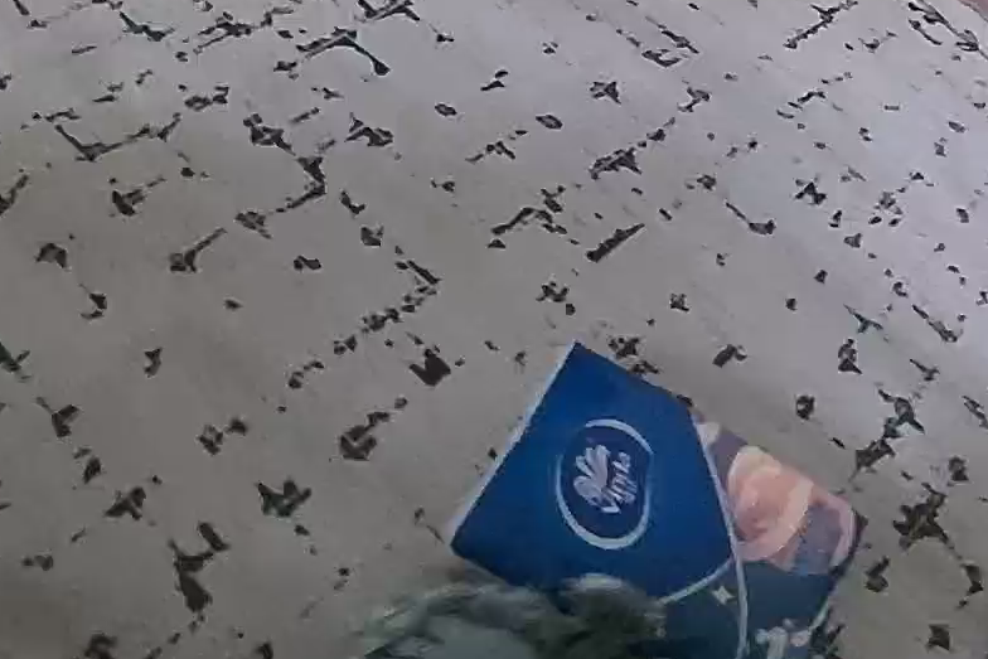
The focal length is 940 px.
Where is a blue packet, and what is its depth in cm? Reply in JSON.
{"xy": [608, 478], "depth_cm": 16.7}
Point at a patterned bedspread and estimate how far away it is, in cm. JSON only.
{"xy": [182, 183], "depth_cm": 20.6}
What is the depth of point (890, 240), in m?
0.239
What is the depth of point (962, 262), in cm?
24.2
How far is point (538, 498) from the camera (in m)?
0.164
